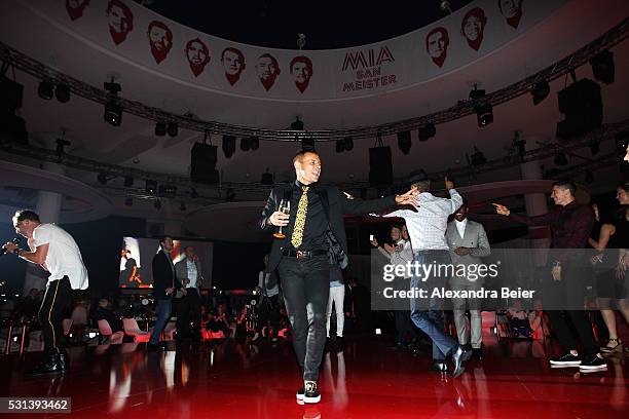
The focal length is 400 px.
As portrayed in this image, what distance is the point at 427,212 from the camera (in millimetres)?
3678

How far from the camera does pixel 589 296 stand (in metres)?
4.06

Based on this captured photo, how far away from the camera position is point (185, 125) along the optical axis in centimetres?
984

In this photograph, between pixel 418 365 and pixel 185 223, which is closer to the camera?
pixel 418 365

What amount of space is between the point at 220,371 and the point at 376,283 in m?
10.8

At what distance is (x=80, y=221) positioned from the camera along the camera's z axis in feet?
54.4

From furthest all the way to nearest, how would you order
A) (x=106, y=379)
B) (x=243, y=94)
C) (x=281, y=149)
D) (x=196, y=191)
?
(x=196, y=191)
(x=281, y=149)
(x=243, y=94)
(x=106, y=379)

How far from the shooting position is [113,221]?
63.1 ft

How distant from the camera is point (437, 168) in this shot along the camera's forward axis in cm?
1469

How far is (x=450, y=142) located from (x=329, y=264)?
10742 mm

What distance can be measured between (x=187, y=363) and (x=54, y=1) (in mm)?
6571

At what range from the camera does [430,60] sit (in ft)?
30.0

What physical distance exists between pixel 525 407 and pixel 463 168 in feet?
36.6

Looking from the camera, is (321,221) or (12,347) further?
(12,347)

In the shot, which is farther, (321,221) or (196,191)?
(196,191)

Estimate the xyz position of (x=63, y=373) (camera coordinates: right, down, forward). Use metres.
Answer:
(-2.40, 1.57, 3.86)

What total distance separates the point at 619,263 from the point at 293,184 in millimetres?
4092

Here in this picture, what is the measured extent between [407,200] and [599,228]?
3.38 metres

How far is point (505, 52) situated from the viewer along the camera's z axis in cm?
809

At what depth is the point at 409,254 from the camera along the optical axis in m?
6.19

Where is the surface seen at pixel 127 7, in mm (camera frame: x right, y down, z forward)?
(-3775, -4088, 8172)

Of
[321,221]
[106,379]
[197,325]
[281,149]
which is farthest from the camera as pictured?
[281,149]

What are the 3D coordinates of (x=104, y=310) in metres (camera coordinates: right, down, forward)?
(-4.69, 2.26, 9.02)
